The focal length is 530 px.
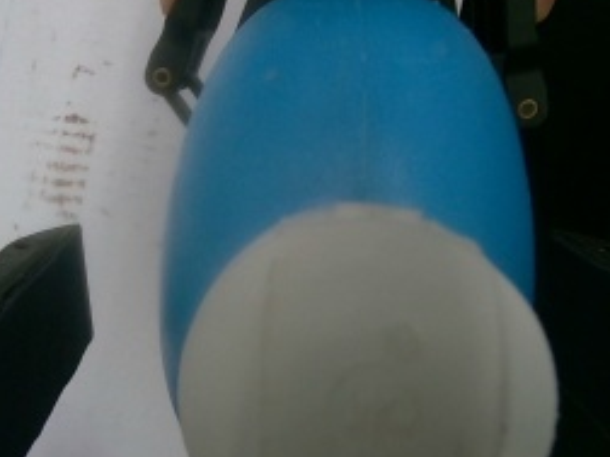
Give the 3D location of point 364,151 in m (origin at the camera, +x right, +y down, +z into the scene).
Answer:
(0.009, -0.012, 0.084)

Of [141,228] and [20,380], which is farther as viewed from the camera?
[141,228]

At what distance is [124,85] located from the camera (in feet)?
1.14

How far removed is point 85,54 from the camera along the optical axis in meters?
0.34

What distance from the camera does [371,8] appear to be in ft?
0.34

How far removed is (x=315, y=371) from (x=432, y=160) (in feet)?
0.13

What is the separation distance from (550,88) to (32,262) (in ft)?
1.49

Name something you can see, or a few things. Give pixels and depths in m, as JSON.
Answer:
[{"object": "white cap", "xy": [364, 361], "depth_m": 0.065}]

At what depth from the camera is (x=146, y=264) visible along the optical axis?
1.165 ft

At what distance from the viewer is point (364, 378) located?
2.55 inches

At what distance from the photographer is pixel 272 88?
0.09m

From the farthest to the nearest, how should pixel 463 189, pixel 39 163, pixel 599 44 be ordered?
pixel 599 44
pixel 39 163
pixel 463 189

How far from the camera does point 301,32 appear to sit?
98 mm

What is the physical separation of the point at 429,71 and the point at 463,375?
2.15 inches

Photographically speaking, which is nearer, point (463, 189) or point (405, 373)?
point (405, 373)

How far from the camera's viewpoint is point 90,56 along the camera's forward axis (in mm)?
345

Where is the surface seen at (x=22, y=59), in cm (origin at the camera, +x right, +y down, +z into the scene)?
(-19.5, -11.7, 34.2)

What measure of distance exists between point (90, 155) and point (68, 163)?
0.02 meters
